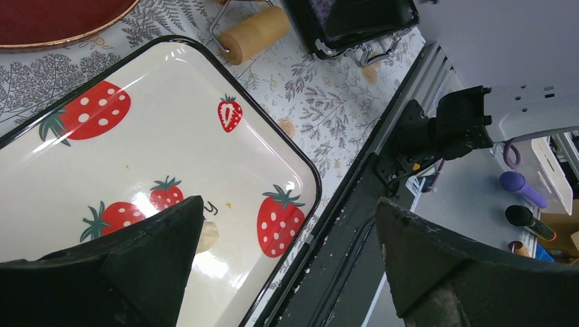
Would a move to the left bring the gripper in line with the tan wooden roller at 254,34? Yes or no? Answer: yes
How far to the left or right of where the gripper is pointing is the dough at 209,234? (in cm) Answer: 7.6 cm to the left
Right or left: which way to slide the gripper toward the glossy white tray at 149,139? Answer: left
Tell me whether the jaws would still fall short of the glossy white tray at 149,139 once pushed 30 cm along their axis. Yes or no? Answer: no
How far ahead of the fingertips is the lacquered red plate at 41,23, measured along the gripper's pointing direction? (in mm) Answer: 183 mm
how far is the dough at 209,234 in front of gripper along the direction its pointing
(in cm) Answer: 5.0 cm
